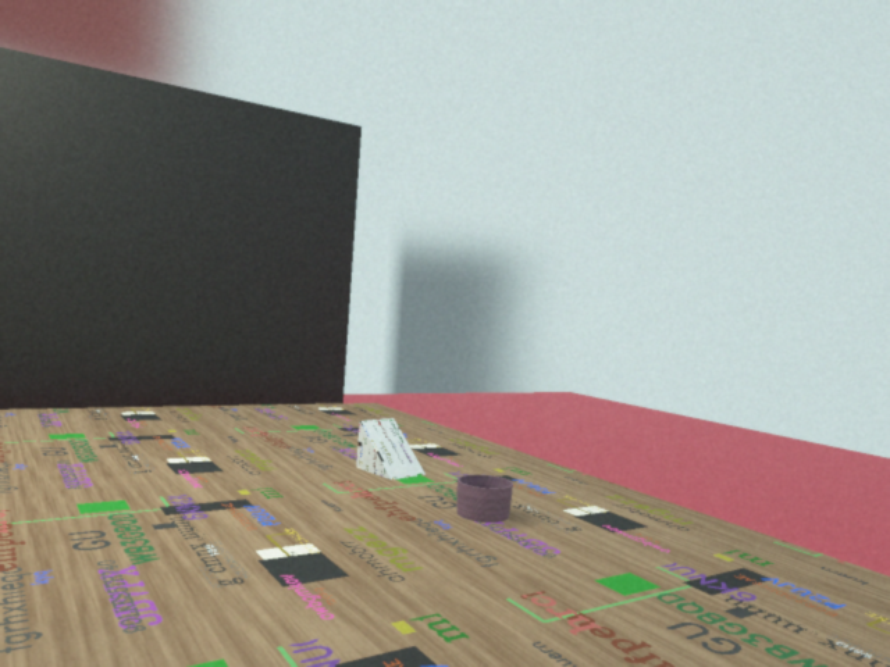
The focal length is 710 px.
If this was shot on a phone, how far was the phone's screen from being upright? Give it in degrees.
About 2°
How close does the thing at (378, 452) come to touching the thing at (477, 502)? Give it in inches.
About 4 inches
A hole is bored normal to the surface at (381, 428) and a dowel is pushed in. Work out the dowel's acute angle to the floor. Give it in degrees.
About 49°
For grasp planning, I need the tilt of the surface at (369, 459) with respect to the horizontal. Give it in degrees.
About 90°
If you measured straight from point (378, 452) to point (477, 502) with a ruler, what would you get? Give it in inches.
About 6 inches
